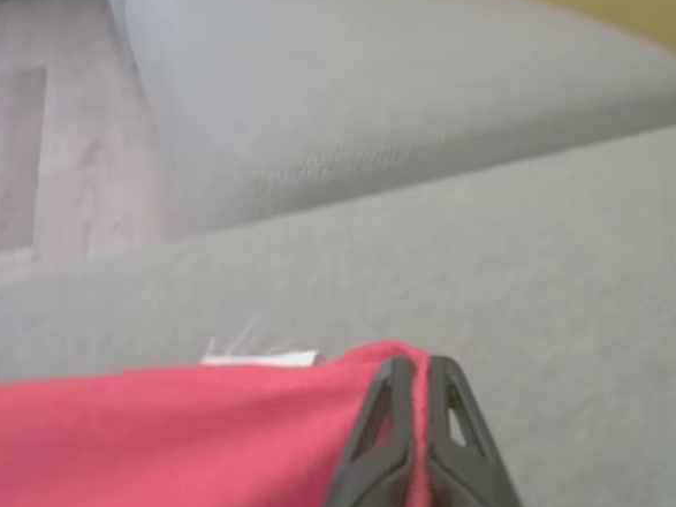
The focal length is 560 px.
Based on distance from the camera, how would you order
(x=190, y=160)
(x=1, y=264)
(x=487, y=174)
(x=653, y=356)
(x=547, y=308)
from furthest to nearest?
(x=1, y=264), (x=190, y=160), (x=487, y=174), (x=547, y=308), (x=653, y=356)

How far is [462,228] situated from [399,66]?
326mm

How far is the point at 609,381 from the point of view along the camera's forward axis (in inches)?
6.89

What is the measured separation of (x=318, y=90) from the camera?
1.728 feet

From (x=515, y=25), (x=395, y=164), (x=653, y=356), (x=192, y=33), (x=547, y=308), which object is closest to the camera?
(x=653, y=356)

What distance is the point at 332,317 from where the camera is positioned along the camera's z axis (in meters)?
0.23

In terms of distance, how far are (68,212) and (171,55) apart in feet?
1.73

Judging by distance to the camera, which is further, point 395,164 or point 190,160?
point 190,160

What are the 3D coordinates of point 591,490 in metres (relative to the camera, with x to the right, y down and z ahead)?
(0.071, 0.066, 0.143)

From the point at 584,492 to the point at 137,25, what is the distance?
3.492 ft

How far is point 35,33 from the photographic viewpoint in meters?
2.33

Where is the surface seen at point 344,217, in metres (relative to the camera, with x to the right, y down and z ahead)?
(0.004, -0.018, 0.296)

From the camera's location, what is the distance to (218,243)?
0.29m

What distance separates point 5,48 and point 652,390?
2477 millimetres

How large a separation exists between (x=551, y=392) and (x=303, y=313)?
0.335ft

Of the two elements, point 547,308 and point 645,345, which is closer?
point 645,345

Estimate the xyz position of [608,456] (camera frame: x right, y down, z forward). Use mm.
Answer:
(80, 60, 151)

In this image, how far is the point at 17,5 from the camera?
283.8cm

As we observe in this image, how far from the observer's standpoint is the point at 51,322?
247 millimetres

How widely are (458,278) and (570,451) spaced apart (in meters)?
0.10

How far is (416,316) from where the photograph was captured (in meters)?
0.22

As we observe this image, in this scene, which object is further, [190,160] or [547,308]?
[190,160]

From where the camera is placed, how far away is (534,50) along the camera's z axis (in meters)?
0.58
